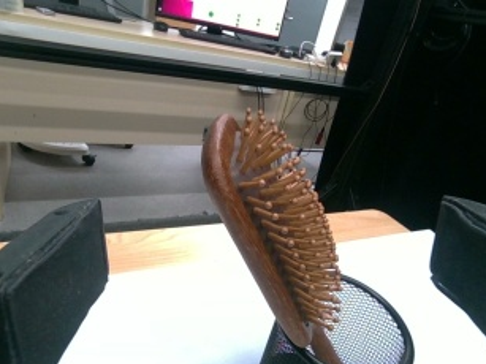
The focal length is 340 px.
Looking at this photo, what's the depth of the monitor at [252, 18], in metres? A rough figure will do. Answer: The monitor at [252, 18] sits about 1.63 metres away.
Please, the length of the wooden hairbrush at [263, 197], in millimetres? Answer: 121 millimetres, roughly.
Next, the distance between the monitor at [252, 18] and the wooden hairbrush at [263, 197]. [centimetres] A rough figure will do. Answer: About 169 centimetres.
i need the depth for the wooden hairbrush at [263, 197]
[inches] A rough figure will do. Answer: Roughly 6 inches from the viewpoint.
